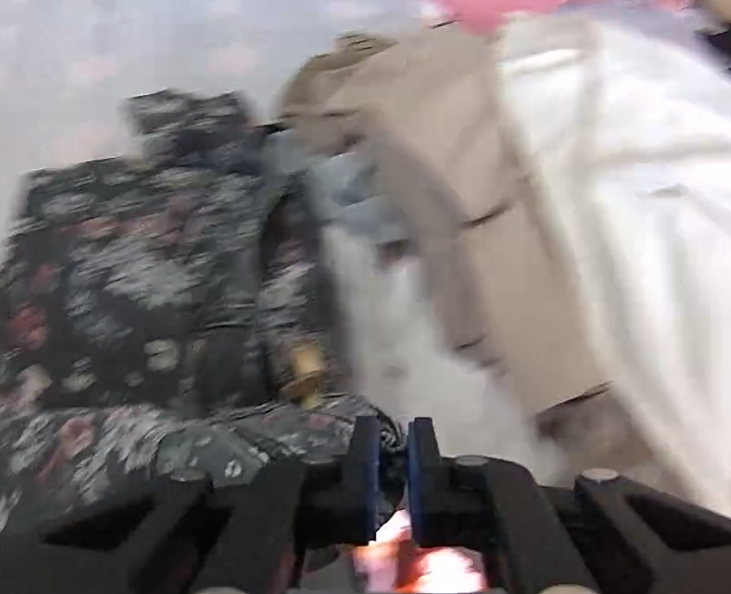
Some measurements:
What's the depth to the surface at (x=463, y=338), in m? Approximately 0.316 m.
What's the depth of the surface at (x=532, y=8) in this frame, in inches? About 26.0 in.
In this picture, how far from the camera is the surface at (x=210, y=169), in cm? Somewhere near 40.1 cm.
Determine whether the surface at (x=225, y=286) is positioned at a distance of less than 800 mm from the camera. Yep
